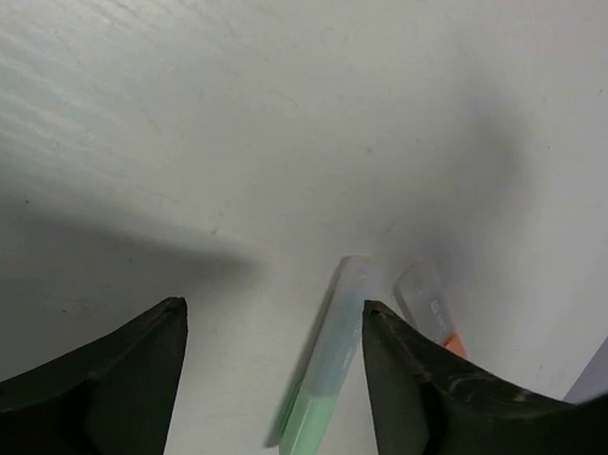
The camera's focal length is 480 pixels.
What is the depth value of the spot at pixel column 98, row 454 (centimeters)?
Looks like 7.9 cm.

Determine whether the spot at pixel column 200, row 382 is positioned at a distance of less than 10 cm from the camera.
Nope.

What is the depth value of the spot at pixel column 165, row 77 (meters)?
Roughly 0.136 m from the viewpoint.

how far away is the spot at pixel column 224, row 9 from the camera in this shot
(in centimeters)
I'd estimate 13.8 cm.

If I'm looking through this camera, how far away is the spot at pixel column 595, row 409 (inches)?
I'd say 1.5 in.

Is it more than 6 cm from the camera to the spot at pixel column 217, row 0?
Yep.

